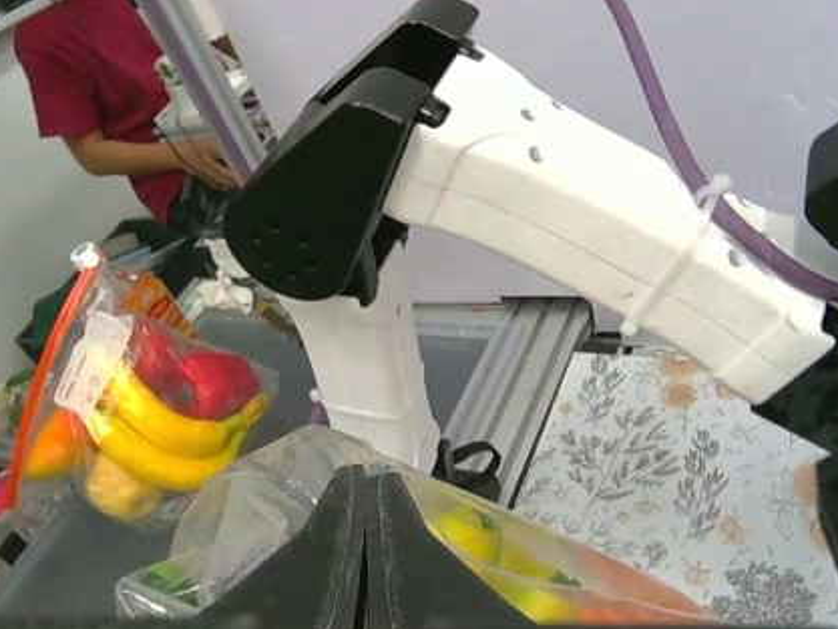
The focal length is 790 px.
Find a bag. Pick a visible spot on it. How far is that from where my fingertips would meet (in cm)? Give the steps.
Where the fingertips would meet: at (369, 478), depth ≈ 14.9 cm
Bag: at (137, 412), depth ≈ 75.3 cm
Forward = object depth - fingertip depth = 75.3 - 14.9 = 60.4 cm
Right of the fingertips ≈ -22.6 cm
Down from the fingertips ≈ 1.6 cm
Total distance = √(forward² + right² + down²) = √(60.4² + (-22.6)² + 1.6²) = 64.5 cm
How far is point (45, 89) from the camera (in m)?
1.851
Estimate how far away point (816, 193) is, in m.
0.270
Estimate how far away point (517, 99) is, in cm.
31.3
